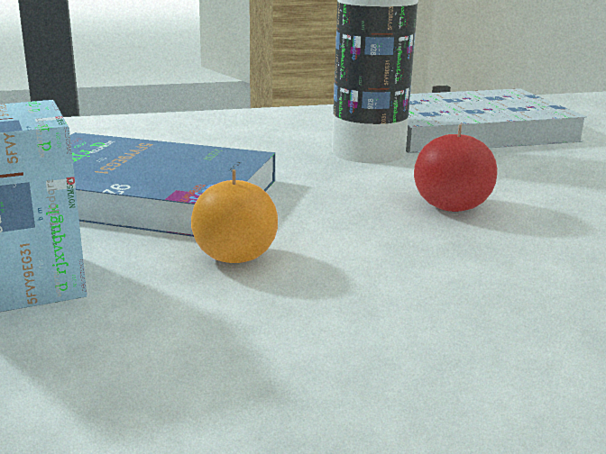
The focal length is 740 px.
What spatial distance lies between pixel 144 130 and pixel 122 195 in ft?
0.912

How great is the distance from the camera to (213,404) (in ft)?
1.228

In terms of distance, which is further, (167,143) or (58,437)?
(167,143)

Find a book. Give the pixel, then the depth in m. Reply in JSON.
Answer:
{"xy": [491, 119], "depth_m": 0.790}

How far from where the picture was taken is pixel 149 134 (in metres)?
0.814

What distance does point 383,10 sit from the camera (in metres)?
0.678

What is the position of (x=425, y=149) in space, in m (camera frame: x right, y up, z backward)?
(0.100, 0.064, -0.610)

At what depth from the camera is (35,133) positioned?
421 mm

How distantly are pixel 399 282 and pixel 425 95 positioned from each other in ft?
1.427

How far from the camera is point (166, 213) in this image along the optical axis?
563 mm

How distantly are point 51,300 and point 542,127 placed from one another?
0.555 metres

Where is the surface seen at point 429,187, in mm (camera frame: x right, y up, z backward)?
(102, 32, -600)

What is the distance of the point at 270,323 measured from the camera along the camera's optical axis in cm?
44.8

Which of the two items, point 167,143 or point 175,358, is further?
point 167,143

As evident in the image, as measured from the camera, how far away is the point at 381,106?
71.4cm

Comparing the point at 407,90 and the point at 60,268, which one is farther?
the point at 407,90

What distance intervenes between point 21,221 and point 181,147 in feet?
0.854

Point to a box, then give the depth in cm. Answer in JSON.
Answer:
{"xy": [5, 205], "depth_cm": 42.9}

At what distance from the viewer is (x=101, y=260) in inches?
20.54
